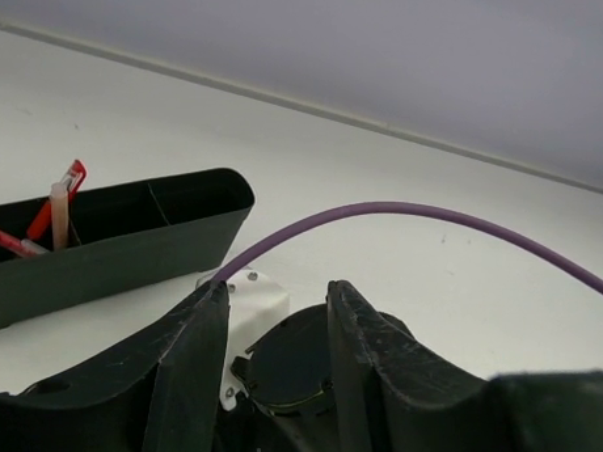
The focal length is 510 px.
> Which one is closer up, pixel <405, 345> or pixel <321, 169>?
Pixel <405, 345>.
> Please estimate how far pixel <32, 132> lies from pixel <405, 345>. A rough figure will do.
54 cm.
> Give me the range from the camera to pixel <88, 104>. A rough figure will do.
59 cm.
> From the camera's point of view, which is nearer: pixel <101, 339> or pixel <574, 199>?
Pixel <101, 339>.
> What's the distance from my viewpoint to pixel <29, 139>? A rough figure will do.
53 cm.
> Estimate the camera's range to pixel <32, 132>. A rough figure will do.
53 cm.
